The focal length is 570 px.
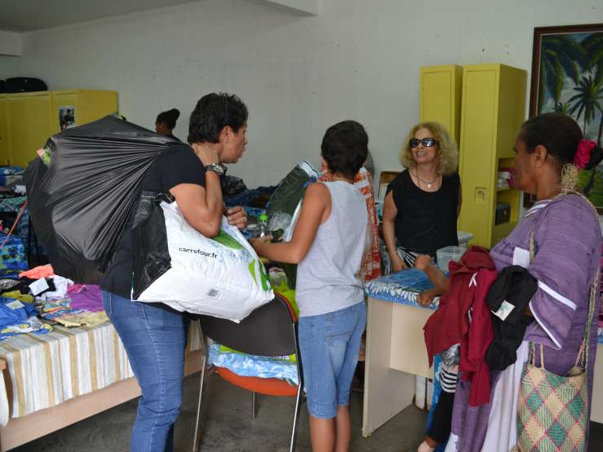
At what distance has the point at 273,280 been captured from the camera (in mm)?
2503

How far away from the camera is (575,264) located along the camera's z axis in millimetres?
1419

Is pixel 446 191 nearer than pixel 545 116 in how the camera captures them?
No

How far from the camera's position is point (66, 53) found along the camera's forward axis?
7872 millimetres

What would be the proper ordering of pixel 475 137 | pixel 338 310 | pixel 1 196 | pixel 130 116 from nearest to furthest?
pixel 338 310, pixel 475 137, pixel 1 196, pixel 130 116

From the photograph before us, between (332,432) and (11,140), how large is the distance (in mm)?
7725

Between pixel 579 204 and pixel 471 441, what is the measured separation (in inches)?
30.5

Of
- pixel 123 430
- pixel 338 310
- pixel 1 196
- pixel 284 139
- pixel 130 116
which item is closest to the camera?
pixel 338 310

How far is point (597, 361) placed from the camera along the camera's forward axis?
202 centimetres

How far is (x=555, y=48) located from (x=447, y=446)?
3.15 m

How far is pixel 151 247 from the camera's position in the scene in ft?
5.15

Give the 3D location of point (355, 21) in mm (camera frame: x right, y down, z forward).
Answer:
(466, -1778, 4948)

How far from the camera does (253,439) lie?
2554 millimetres

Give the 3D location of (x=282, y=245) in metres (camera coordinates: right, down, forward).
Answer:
(-0.06, 0.06, 1.84)

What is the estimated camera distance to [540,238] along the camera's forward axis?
1.49m

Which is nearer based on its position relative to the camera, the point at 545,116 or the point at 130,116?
the point at 545,116

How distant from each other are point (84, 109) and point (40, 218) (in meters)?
5.61

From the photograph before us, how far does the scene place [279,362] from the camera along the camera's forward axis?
2.13m

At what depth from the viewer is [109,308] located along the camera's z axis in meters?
1.79

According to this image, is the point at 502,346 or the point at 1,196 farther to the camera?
the point at 1,196

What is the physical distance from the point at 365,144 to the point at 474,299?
0.64 metres

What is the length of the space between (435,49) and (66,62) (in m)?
5.54

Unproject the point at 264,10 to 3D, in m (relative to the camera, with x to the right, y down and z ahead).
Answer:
(-0.35, -2.08, 5.53)
